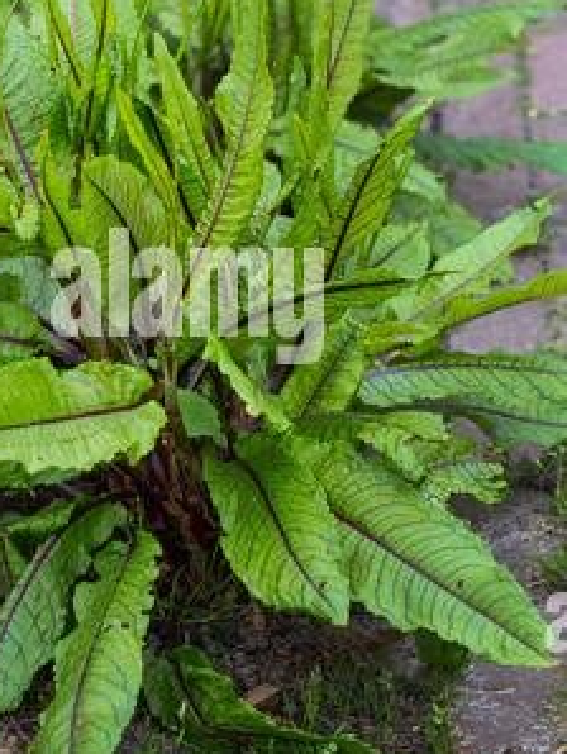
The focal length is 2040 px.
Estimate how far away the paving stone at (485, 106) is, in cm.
505.9
